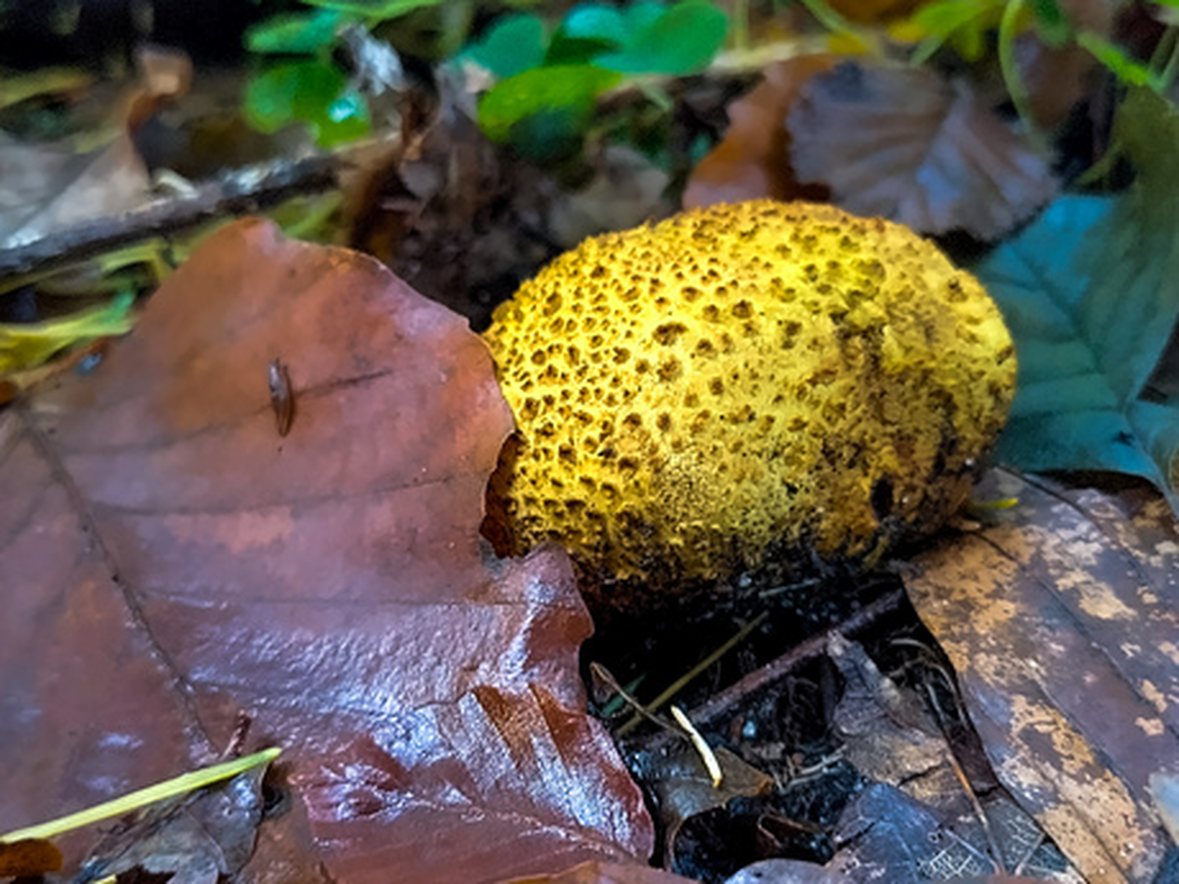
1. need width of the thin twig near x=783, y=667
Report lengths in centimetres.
0.2cm wide.
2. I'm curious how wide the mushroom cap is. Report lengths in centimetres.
Something like 5.3cm.
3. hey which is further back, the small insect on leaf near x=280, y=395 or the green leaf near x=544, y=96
The green leaf is deeper.
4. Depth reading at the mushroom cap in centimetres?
The depth is 16.8cm.
